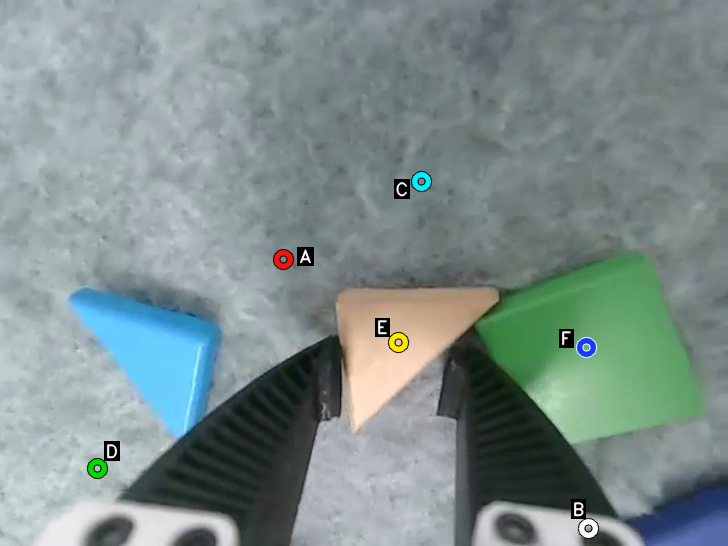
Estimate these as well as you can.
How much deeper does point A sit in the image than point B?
4.8 cm.
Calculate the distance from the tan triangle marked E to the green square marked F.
3.8 cm.
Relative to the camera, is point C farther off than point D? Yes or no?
No.
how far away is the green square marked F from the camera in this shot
10.7 cm.
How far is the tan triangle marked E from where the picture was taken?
11.0 cm.
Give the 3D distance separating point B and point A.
7.9 cm.
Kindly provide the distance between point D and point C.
12.6 cm.
